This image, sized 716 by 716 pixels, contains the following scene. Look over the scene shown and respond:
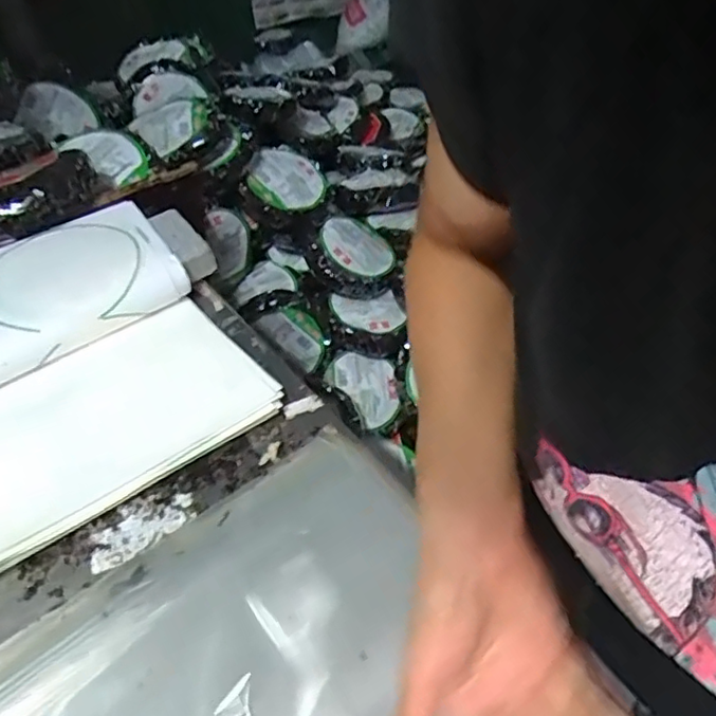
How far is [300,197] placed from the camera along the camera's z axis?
1.21m

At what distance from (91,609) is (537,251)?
0.39m

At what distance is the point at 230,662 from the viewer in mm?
434

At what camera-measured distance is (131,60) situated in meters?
1.38

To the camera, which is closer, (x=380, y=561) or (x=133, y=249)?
(x=380, y=561)

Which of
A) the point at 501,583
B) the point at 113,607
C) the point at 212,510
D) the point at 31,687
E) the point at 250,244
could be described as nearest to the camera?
the point at 501,583

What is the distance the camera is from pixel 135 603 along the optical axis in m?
0.44

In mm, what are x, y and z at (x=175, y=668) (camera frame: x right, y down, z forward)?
(-120, 204, 419)

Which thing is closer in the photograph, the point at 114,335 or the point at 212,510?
the point at 212,510

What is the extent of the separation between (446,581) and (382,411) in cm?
83.5

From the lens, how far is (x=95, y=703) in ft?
1.30

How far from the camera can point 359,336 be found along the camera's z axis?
1.14 meters

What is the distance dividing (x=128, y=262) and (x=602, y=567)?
0.54 meters

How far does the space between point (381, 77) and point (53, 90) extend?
4.639 ft

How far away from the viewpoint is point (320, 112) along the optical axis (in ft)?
5.26

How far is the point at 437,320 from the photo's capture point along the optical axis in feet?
1.38

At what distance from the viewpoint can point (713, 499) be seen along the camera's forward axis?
0.24 metres

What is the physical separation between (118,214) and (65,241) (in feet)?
0.22

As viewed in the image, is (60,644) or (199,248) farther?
(199,248)

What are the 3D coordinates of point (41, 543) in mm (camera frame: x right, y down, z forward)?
(-237, 139, 478)

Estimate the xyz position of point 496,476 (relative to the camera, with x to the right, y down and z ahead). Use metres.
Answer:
(0.081, 0.069, 0.371)

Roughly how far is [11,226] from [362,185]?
816 mm

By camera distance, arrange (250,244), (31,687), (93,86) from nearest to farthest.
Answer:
1. (31,687)
2. (250,244)
3. (93,86)
